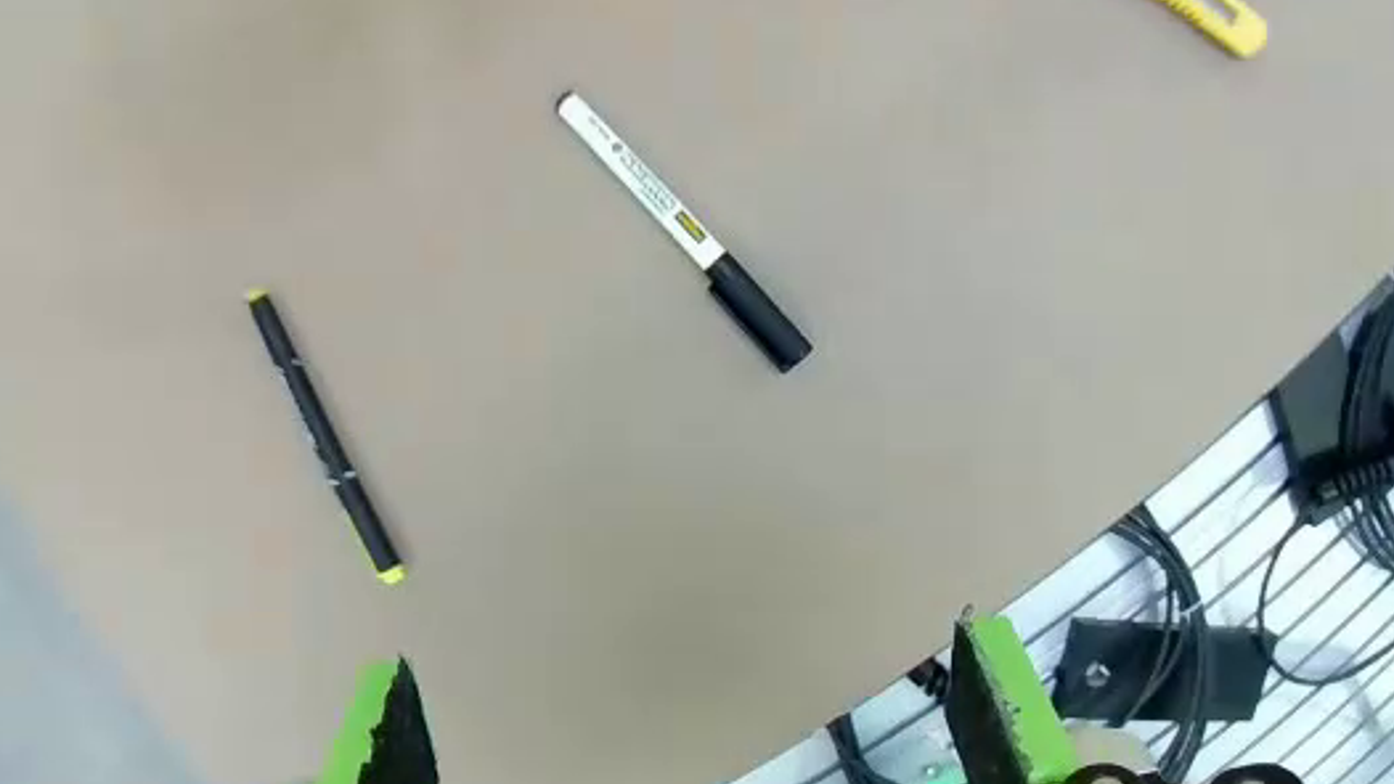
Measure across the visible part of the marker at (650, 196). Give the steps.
True size ≈ 13.7 cm
Opposite edges: (563, 98), (798, 361)
Size in the image = √((798 − 563)² + (361 − 98)²) = 353 px
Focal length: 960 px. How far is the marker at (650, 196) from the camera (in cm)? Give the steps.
Distance from the camera = focal length × true size ÷ size in the image = 960 × 13.7 ÷ 353 = 37.3 cm
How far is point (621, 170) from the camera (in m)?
0.37
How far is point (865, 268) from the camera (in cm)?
36.5
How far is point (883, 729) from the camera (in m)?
0.52
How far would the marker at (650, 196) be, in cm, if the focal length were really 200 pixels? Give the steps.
Distance from the camera = focal length × true size ÷ size in the image = 200 × 13.7 ÷ 353 = 7.8 cm
